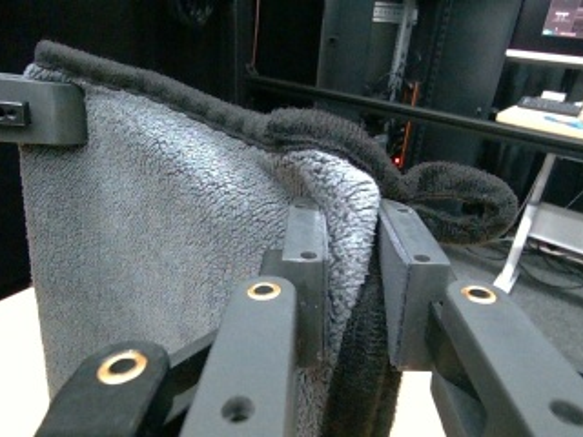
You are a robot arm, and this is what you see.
the spot at pixel (527, 223) depth estimate: 1.43 m
the spot at pixel (582, 294) depth estimate: 1.53 m
line length the spot at pixel (312, 179) to the spot at pixel (121, 50): 1.31 m
depth offset the spot at pixel (538, 233) relative to the spot at pixel (312, 179): 1.36 m
depth order the spot at pixel (121, 50) vs the spot at pixel (143, 263) - farther: The spot at pixel (121, 50)
range to the spot at pixel (266, 328): 0.06 m
dist the spot at pixel (582, 294) to the spot at pixel (266, 328): 1.91 m
